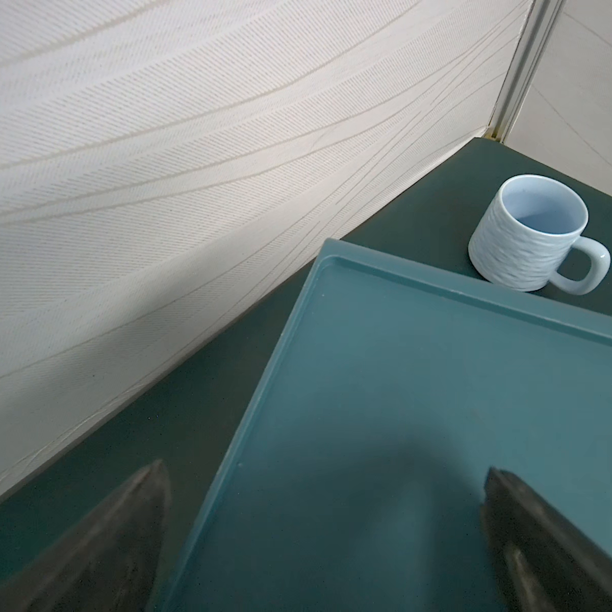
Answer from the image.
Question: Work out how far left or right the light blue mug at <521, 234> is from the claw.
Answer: Right by 19.3 cm

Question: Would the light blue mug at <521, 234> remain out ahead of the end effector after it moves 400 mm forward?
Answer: Nope

